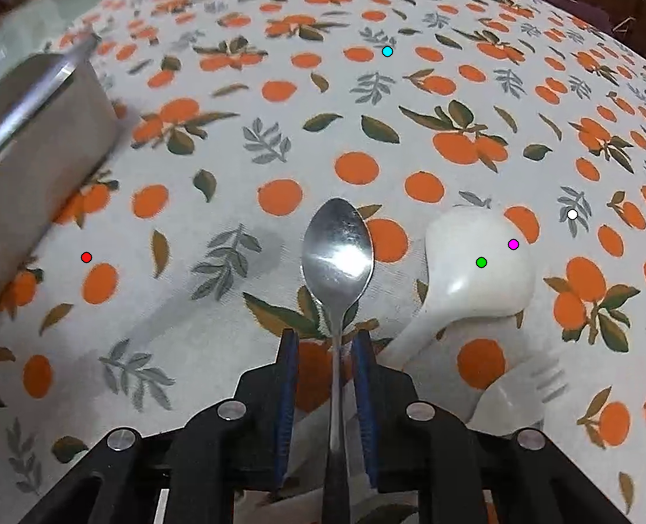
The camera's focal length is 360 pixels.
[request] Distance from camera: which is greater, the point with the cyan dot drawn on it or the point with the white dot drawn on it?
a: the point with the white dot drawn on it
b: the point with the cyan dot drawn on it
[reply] b
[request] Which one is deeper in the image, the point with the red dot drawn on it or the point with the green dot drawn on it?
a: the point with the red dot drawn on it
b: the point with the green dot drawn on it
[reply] a
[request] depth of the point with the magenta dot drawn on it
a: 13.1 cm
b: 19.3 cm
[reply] a
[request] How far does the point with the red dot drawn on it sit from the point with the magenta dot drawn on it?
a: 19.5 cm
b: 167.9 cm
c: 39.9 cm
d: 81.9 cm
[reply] a
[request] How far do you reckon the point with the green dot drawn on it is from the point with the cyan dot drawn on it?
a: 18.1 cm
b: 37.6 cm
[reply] a
